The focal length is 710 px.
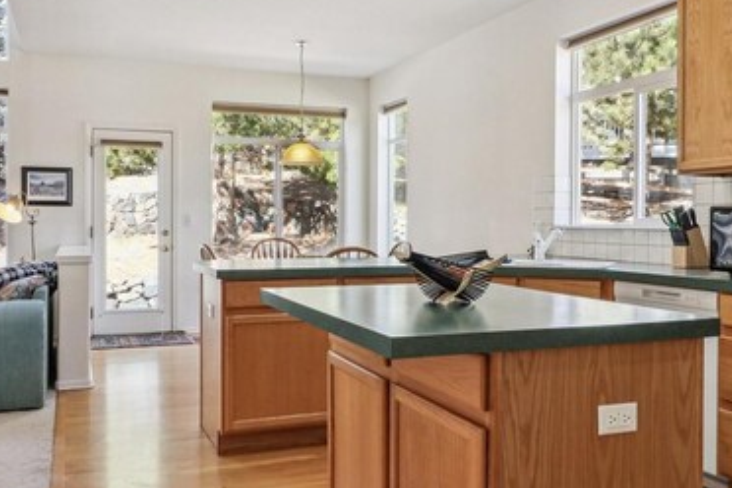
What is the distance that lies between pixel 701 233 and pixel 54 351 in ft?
13.7

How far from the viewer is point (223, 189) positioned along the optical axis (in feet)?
24.1

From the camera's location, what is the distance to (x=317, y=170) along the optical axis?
7.73m

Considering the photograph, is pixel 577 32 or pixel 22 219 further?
pixel 22 219

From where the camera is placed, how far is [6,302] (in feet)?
13.8

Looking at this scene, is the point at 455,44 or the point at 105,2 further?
the point at 455,44

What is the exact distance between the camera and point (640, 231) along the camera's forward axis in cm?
415

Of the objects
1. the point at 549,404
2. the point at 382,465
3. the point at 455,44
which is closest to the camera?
the point at 549,404

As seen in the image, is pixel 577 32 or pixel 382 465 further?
pixel 577 32

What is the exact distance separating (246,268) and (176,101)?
422 cm

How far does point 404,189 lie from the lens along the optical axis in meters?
7.18

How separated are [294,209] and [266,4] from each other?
9.48 ft

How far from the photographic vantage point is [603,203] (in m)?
4.58

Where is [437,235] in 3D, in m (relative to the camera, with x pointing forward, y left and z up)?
(6.32, -0.63, 0.08)

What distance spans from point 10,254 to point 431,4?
14.5ft

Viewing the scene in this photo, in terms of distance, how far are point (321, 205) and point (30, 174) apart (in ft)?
9.54

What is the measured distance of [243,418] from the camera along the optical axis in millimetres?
3437

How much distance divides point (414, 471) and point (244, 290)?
1768 millimetres

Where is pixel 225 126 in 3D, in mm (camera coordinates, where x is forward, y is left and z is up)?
(7355, 1462, 1218)

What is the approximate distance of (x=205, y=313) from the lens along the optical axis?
381 centimetres

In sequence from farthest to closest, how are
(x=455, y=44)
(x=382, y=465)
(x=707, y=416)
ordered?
(x=455, y=44) → (x=707, y=416) → (x=382, y=465)

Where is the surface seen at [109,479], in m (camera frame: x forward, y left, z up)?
(3.09, 1.12, -1.02)

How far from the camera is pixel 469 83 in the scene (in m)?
5.79
